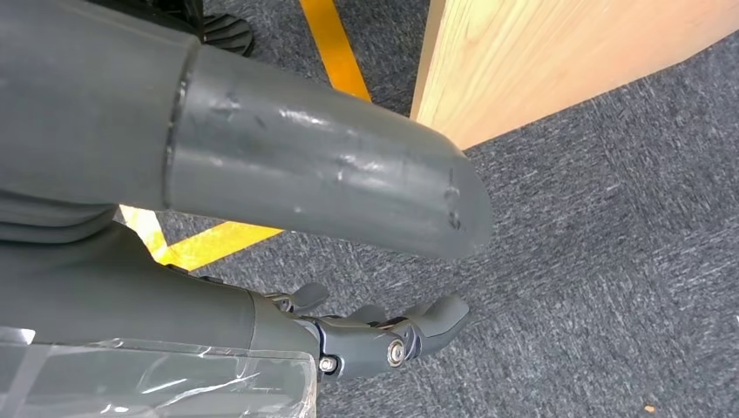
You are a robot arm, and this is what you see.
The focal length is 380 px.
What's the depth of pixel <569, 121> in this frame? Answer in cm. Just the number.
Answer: 73.0
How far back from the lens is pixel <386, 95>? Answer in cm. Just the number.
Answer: 73.6
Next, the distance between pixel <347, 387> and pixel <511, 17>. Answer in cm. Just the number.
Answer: 68.9
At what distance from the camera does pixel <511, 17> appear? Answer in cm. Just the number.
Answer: 22.9
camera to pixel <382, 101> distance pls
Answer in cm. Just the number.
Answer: 73.6
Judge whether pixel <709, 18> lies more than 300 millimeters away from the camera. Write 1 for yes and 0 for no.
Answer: 1
